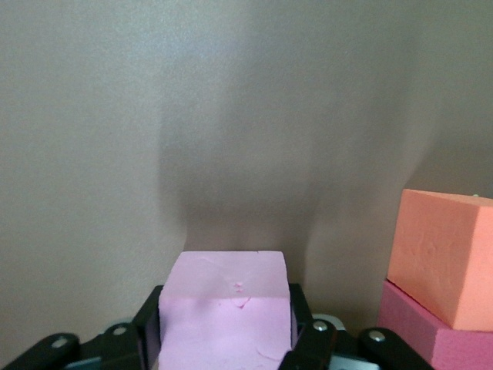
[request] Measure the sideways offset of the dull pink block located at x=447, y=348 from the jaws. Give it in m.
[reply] I'd say 0.107 meters right.
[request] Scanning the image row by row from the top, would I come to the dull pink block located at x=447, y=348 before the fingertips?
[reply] No.
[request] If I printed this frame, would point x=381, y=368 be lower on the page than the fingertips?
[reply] Yes.
